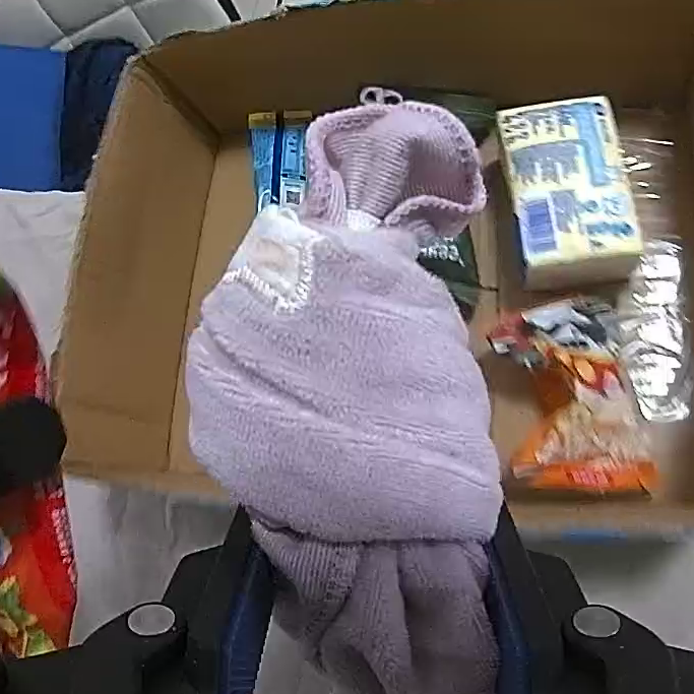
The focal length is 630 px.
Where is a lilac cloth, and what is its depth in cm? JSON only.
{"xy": [333, 381], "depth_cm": 8.6}
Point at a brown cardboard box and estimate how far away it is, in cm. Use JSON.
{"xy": [170, 189], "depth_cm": 37.4}
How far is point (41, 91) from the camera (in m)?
0.79
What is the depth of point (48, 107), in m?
0.80
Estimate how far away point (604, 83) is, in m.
0.33
